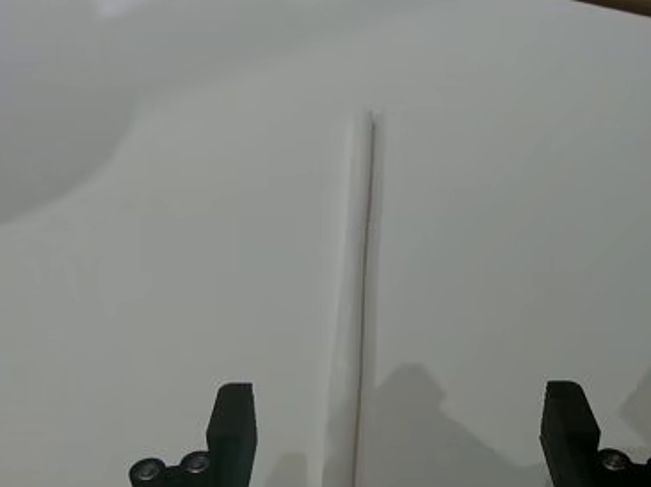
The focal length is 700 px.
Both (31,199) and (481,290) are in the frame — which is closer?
(481,290)

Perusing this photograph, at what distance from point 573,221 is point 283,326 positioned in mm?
122

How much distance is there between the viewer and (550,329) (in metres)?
0.237

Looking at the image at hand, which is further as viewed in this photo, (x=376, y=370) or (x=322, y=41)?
(x=322, y=41)

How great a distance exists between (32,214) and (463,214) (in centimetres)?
16.2

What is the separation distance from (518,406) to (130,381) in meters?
0.122

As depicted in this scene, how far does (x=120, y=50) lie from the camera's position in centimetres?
32.6

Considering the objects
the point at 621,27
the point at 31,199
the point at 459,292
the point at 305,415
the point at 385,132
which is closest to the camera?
the point at 305,415

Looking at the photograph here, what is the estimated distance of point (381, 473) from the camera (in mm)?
203

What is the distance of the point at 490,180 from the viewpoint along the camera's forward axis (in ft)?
0.928

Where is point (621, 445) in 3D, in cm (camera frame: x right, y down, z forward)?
(9.1, 6.2, 21.0)

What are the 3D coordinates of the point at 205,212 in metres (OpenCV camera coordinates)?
(-0.045, -0.012, 0.267)

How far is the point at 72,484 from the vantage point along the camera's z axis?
0.199 metres

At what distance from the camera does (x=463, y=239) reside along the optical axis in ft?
0.860

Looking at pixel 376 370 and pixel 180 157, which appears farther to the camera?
pixel 180 157

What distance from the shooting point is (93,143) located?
11.35 inches

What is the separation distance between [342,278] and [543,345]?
73mm

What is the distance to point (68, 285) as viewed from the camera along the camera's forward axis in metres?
0.243

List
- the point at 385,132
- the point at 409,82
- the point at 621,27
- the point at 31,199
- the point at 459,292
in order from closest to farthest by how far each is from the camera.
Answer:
the point at 459,292 → the point at 31,199 → the point at 385,132 → the point at 409,82 → the point at 621,27

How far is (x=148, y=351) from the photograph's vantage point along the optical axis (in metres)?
0.228

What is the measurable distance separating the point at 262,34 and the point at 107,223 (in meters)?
0.130

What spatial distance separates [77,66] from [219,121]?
75mm

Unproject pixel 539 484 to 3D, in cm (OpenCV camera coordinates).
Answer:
(6.3, 7.1, 20.2)
